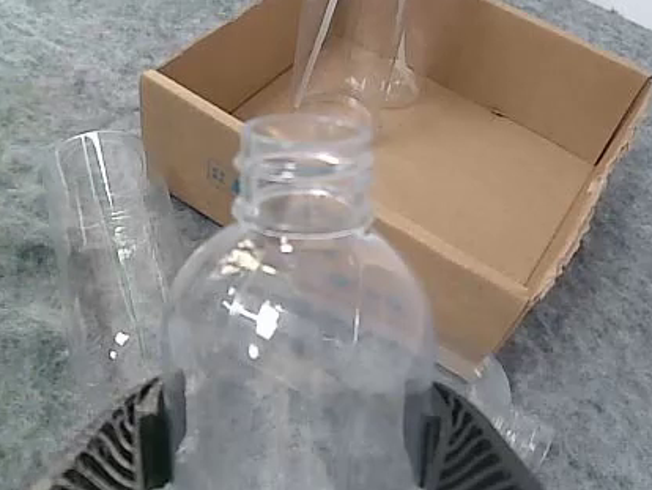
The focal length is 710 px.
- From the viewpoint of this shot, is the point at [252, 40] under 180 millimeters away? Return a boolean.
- False
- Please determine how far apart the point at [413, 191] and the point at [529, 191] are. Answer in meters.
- About 0.06 meters.
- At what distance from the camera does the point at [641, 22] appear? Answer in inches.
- About 18 inches.
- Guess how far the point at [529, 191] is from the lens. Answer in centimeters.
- About 33 centimeters.
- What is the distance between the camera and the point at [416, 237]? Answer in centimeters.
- About 22 centimeters.
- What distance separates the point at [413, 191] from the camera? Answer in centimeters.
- About 32 centimeters.
